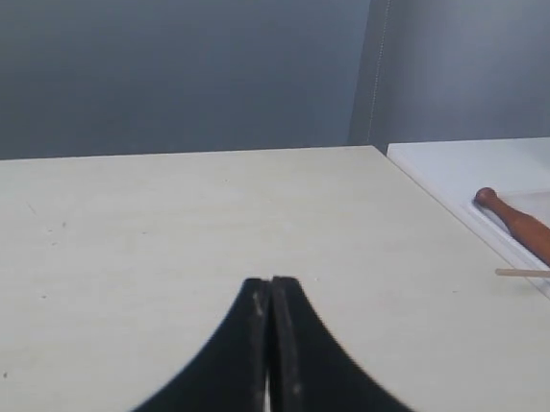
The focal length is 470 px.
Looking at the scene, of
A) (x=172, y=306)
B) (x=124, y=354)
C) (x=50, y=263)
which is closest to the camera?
(x=124, y=354)

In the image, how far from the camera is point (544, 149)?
761mm

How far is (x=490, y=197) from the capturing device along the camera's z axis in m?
0.553

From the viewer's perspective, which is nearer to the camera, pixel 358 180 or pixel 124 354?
pixel 124 354

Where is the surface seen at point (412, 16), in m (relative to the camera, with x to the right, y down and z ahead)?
(0.289, -0.398, 0.984)

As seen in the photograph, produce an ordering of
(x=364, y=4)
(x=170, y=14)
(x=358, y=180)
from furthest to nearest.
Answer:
1. (x=364, y=4)
2. (x=170, y=14)
3. (x=358, y=180)

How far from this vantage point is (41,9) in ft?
2.507

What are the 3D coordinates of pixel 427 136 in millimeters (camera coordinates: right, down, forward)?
(372, -170, 1156)

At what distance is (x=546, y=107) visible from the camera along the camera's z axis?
1192mm

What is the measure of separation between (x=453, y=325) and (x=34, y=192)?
0.475 meters

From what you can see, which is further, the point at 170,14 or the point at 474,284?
the point at 170,14

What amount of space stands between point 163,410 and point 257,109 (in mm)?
939

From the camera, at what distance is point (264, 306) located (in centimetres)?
10.0

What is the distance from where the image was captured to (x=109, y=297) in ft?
1.357

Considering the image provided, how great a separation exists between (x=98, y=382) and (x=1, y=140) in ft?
2.157

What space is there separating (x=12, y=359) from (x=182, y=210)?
9.39 inches

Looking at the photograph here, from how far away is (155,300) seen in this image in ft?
1.357

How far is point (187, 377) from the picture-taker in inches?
2.94

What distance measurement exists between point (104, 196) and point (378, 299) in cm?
33.7

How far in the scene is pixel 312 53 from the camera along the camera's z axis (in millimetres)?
957

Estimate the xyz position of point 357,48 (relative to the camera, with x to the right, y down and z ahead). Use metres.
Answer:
(0.173, -0.331, 0.984)

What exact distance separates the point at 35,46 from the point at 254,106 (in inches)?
15.99

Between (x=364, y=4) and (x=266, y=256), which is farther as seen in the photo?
(x=364, y=4)
